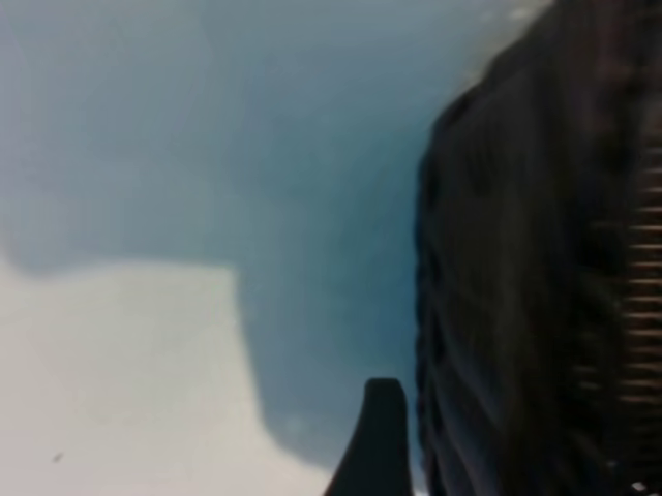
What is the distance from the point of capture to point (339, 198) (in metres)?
0.158

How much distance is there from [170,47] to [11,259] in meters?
0.071

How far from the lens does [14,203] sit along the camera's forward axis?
5.56 inches

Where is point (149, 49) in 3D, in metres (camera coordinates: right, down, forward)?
(-0.049, -0.048, 0.139)

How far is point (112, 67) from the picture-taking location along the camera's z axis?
13.9cm

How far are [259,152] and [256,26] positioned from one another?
33 millimetres

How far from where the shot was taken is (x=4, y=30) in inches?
5.22

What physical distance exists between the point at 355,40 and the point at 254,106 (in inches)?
1.31

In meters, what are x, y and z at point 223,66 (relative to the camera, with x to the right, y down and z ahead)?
(-0.030, -0.045, 0.144)

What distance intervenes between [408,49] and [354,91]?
0.020 metres

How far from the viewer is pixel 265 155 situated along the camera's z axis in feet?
0.495

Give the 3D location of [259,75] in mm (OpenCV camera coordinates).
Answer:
(-21, -43, 146)

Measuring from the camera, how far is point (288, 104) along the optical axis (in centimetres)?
14.9

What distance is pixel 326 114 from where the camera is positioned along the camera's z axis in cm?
15.2

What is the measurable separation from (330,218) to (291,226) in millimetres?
12

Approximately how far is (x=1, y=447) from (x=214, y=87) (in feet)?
0.394

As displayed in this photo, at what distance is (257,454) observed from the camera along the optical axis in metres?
0.173

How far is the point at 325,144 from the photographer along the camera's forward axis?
15.4 cm
